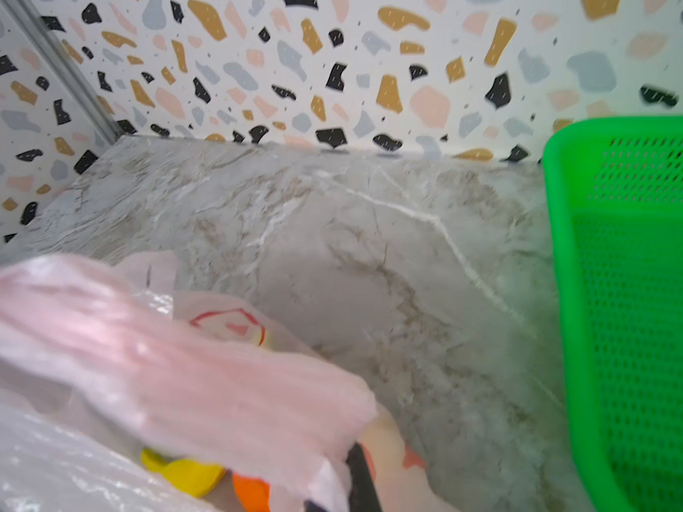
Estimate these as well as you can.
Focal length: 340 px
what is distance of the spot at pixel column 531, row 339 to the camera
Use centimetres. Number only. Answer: 33.0
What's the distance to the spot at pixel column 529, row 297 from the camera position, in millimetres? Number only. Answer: 356
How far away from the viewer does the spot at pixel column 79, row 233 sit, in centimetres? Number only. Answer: 56.7
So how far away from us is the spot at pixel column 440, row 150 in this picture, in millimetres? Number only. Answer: 544
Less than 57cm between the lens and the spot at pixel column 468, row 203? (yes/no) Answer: Yes
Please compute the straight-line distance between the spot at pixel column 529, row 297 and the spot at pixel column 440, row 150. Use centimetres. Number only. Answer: 27.5
